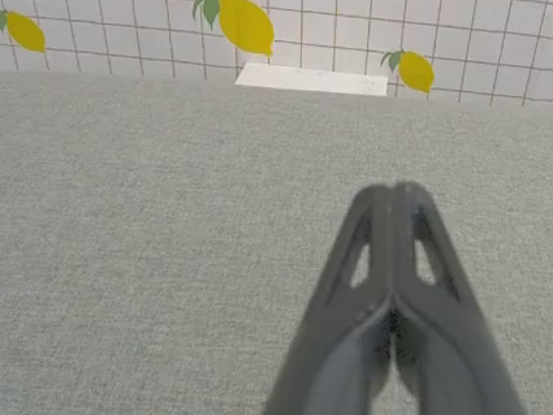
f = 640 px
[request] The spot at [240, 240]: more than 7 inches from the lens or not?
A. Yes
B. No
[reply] A.
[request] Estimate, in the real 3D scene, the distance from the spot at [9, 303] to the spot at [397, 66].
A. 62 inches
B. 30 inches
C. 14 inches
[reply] B.
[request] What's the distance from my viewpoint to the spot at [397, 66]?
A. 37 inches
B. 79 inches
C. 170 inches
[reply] A.
